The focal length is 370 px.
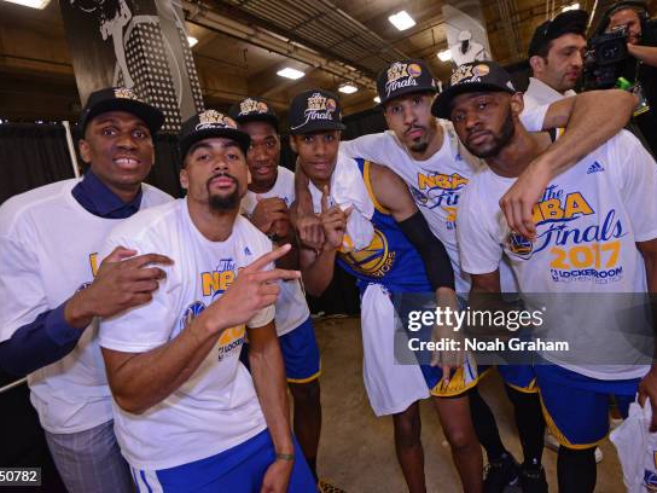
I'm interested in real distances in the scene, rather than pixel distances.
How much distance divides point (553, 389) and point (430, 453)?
1341 mm

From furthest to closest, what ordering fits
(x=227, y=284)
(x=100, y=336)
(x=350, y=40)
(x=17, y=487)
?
(x=350, y=40)
(x=17, y=487)
(x=227, y=284)
(x=100, y=336)

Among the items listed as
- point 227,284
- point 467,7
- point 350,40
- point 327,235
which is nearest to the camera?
point 227,284

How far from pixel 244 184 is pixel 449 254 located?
1.18 meters

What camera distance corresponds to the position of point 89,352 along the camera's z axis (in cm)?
148

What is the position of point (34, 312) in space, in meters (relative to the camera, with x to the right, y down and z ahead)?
(-1.09, 0.24, 1.36)

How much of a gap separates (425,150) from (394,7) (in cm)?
655

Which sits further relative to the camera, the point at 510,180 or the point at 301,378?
the point at 301,378

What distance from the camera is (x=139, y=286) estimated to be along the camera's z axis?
1.13 metres

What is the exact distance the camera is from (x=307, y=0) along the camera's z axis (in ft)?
18.6

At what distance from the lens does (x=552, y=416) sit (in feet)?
5.37

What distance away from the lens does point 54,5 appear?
219 inches

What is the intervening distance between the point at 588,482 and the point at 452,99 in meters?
1.75

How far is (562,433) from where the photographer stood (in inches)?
63.5

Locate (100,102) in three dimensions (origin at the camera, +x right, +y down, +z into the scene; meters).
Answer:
(-0.95, -0.60, 1.53)

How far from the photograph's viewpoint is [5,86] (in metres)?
7.11

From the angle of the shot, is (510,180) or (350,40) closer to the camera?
(510,180)

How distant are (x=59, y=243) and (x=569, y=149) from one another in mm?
1923

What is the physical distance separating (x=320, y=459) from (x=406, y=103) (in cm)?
252

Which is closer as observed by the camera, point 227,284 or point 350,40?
point 227,284

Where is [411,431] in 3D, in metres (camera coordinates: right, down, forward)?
(0.43, 0.96, 1.91)

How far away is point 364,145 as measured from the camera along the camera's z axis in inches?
89.1

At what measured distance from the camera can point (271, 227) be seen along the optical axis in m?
2.04
